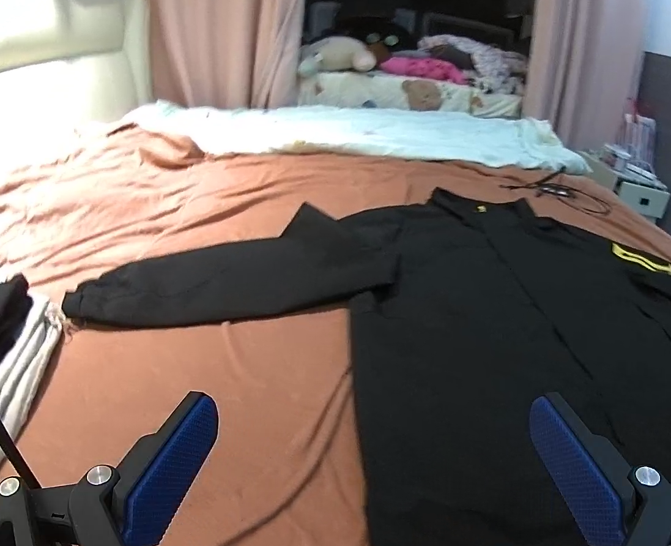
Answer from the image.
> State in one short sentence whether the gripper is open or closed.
The gripper is open.
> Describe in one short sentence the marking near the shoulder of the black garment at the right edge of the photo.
It has yellow stripes.
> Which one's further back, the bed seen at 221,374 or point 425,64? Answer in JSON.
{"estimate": "point 425,64"}
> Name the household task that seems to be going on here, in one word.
Folding
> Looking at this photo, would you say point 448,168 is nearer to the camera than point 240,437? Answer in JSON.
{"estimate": false}
